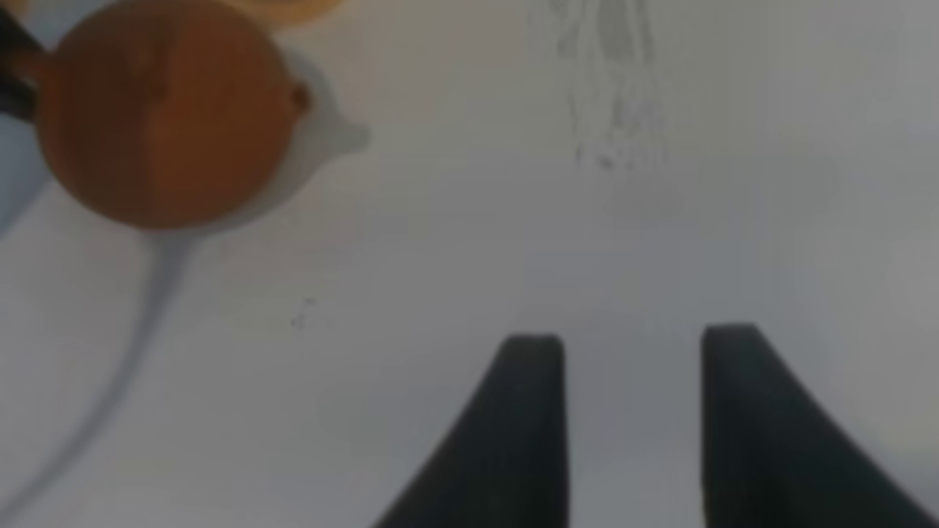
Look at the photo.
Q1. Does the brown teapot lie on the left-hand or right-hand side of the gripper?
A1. left

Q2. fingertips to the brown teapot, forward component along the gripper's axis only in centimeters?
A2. 22.9 cm

